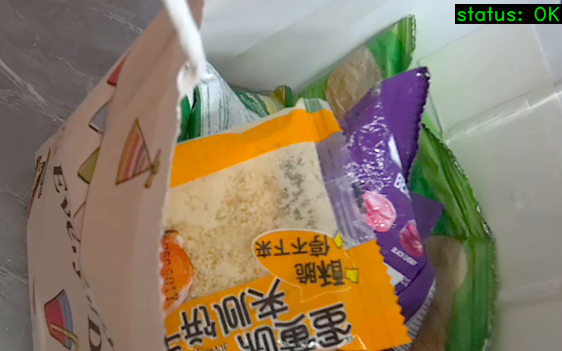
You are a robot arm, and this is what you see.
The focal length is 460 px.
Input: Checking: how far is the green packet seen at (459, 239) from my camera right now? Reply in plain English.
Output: The distance from the camera to the green packet seen at (459, 239) is 23.3 cm.
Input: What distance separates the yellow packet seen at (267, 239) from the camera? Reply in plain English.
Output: Seen from the camera, the yellow packet seen at (267, 239) lies at a depth of 15.3 cm.
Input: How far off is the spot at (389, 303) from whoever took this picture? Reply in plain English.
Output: The distance from the camera to the spot at (389, 303) is 15.3 cm.
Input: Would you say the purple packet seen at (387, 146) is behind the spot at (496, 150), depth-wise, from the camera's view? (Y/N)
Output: N
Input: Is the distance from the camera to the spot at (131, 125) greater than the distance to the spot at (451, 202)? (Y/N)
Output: N
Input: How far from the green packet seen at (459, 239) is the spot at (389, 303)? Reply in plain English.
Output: Between the spot at (389, 303) and the green packet seen at (459, 239), the distance is 9.3 cm.
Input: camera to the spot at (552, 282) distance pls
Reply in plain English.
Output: The spot at (552, 282) lies at roughly 22.2 cm from the camera.
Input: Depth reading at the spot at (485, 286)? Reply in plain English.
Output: The spot at (485, 286) is at a depth of 22.4 cm.
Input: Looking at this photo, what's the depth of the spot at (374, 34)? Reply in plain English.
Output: The depth at the spot at (374, 34) is 25.1 cm.
